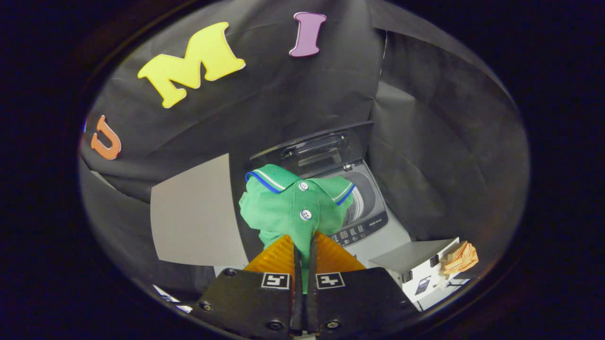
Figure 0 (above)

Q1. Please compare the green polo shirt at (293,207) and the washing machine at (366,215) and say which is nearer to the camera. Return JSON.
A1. {"result": "green polo shirt"}

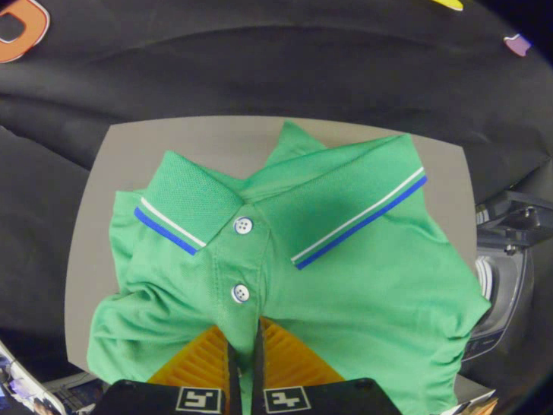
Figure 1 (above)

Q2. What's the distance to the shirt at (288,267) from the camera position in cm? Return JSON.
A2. {"result_cm": 13.6}

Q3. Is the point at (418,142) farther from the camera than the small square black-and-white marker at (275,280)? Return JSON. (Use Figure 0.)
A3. {"result": true}

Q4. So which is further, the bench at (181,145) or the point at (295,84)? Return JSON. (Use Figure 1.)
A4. {"result": "point at (295,84)"}

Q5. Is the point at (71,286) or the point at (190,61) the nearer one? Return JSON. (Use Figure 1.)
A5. {"result": "point at (71,286)"}

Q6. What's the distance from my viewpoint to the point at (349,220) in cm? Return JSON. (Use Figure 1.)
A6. {"result_cm": 13.7}

